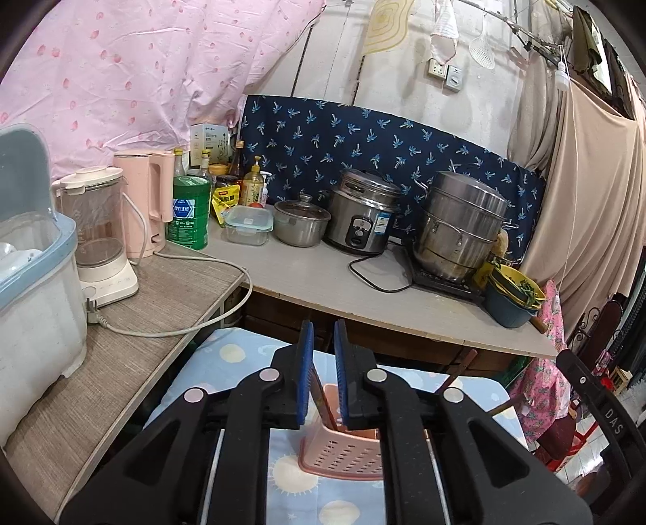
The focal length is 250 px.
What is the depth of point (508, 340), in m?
0.582
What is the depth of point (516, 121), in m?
0.826
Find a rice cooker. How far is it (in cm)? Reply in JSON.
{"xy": [362, 208], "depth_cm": 77.1}
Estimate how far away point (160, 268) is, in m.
0.467
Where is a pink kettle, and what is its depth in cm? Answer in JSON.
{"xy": [146, 168], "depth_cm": 40.1}
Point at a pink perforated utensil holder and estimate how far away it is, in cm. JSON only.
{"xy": [328, 452], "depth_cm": 21.4}
